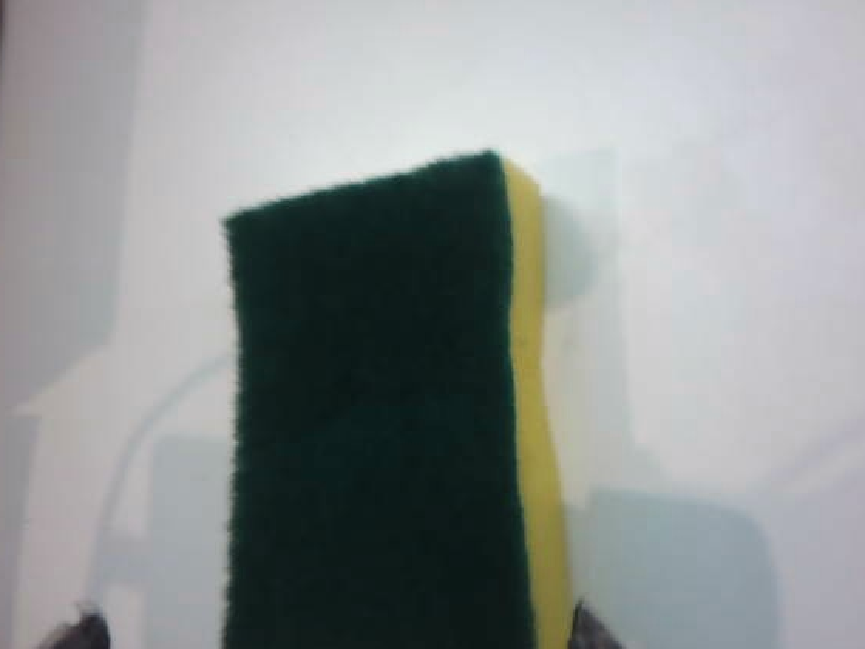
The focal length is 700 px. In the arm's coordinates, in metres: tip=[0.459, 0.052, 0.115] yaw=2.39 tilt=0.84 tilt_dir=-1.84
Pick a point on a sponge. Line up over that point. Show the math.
Sponge: at (386, 439)
Spot straight below the gripper: (469, 575)
Gap right in the image ≈ -0.020 m
Gap up in the image ≈ 0.025 m
Image right, in the arm's axes = (cos(yaw), sin(yaw)) = (cos(2.39), sin(2.39)) = (-0.731, 0.683)
Image up, in the arm's axes = (-sin(yaw), cos(yaw)) = (-0.683, -0.731)
Move = gap right * image right + gap up * image up = -0.020 * (-0.731, 0.683) + 0.025 * (-0.683, -0.731) = (-0.002, -0.032) m
Target = tip + move = (0.459, 0.052) + (-0.002, -0.032) = (0.457, 0.020) m
Distance to move = sqrt((-0.002)^2 + (-0.032)^2) = 0.032 m
Already lined up (within 0.02 m)? 0.032 >= 0.02, so no
